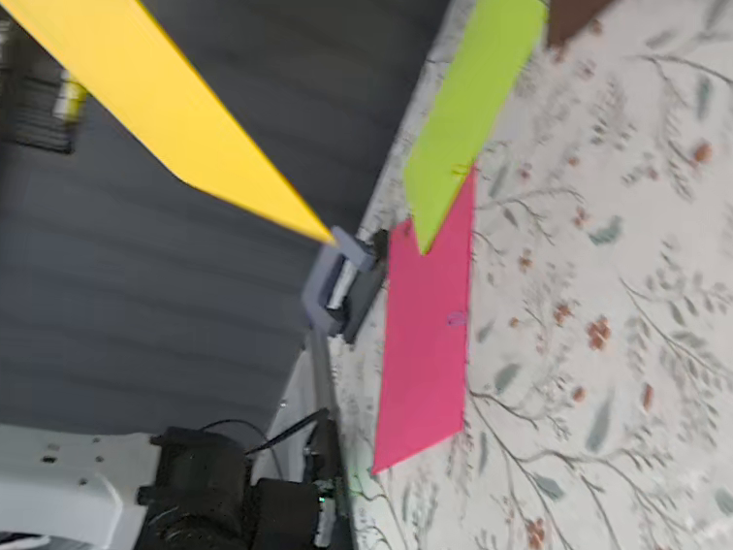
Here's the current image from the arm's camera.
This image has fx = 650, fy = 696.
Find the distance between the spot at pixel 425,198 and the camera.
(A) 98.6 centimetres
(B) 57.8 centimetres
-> (B) 57.8 centimetres
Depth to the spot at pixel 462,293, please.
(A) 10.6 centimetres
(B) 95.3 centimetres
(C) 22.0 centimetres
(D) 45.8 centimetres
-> (D) 45.8 centimetres
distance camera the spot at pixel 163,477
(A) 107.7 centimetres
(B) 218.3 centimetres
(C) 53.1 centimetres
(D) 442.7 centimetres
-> (C) 53.1 centimetres
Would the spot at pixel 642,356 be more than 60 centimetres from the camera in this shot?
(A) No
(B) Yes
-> (A) No
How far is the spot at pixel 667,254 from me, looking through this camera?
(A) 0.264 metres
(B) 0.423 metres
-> (A) 0.264 metres
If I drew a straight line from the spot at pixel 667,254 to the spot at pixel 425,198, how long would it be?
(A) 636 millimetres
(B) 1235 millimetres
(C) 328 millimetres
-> (C) 328 millimetres
